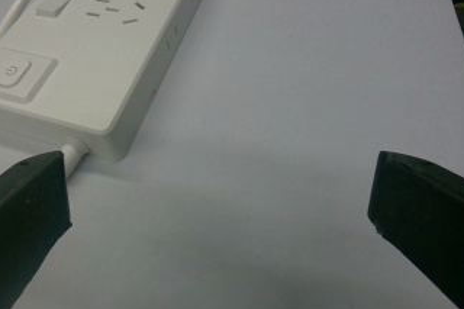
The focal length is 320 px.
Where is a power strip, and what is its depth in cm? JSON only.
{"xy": [63, 81], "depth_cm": 15.2}
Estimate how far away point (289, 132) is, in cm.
16.0
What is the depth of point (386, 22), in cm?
19.8
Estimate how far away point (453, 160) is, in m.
0.15
